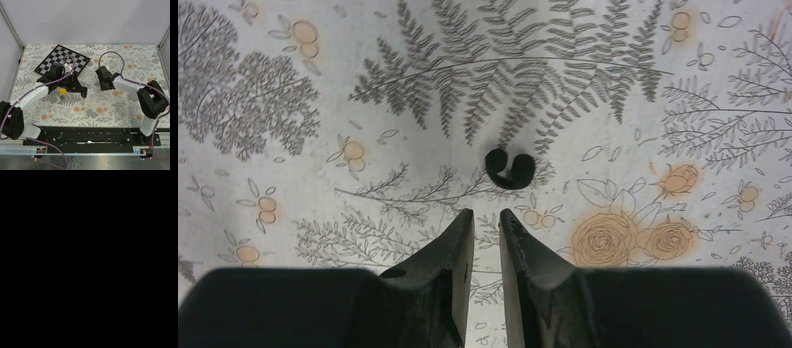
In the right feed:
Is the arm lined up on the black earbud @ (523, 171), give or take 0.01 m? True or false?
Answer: False
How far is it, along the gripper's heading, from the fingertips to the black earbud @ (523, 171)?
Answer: The black earbud @ (523, 171) is 0.031 m ahead.
